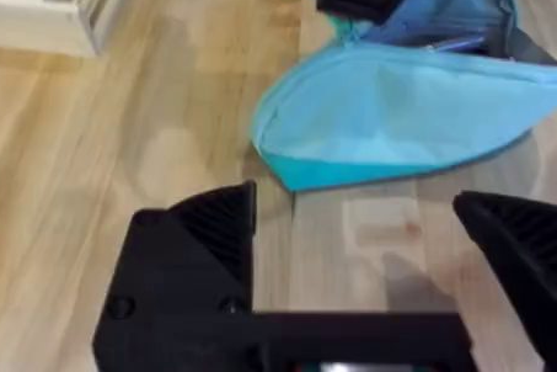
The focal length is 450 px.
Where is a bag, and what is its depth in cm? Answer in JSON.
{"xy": [380, 111], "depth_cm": 29.1}
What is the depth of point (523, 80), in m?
0.264
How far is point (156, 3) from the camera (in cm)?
43.8
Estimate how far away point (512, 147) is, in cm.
34.9
